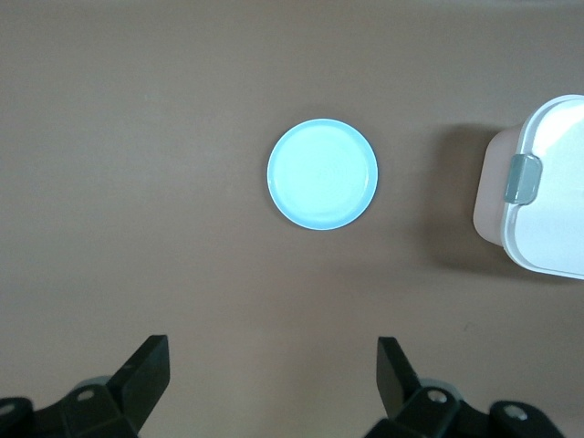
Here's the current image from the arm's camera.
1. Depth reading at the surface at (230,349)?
649 mm
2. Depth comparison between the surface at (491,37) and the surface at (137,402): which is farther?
the surface at (491,37)
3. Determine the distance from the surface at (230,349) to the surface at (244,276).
141 mm
